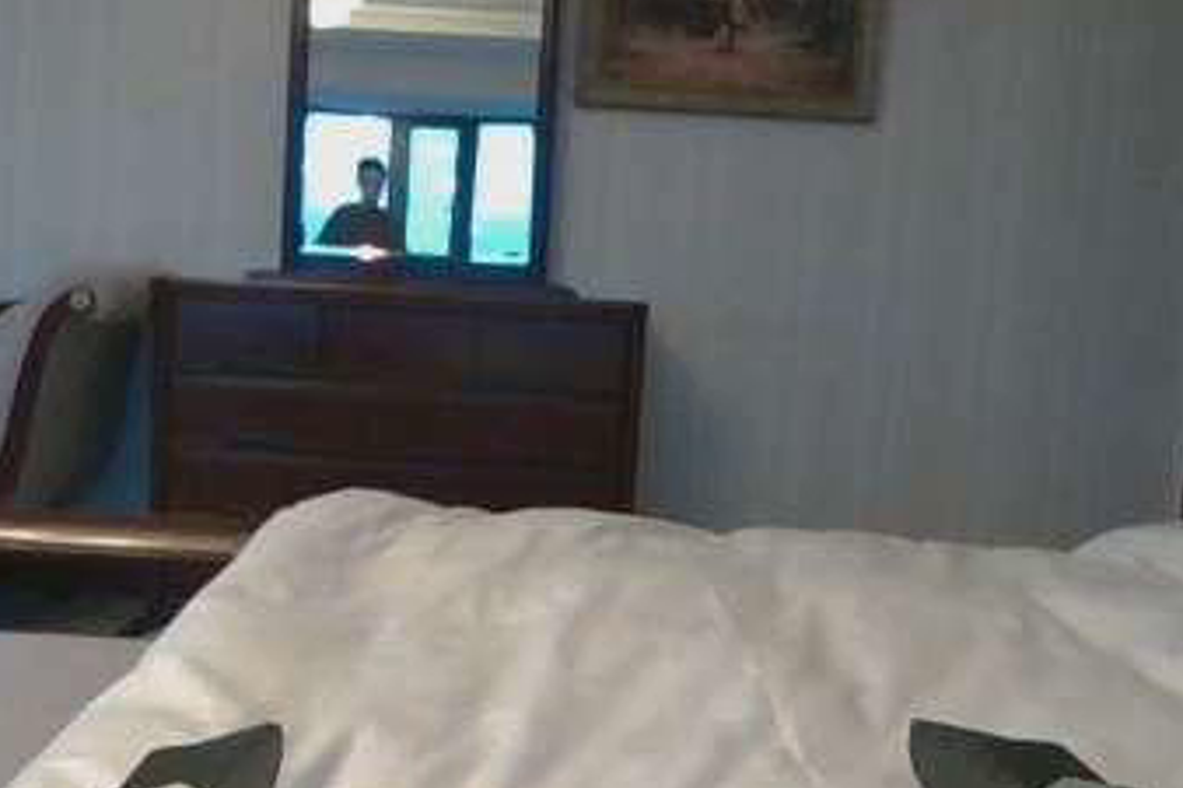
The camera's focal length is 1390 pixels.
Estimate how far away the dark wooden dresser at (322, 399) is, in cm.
323.8
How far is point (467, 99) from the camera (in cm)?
361.6
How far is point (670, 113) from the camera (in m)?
3.655
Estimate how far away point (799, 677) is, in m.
1.061
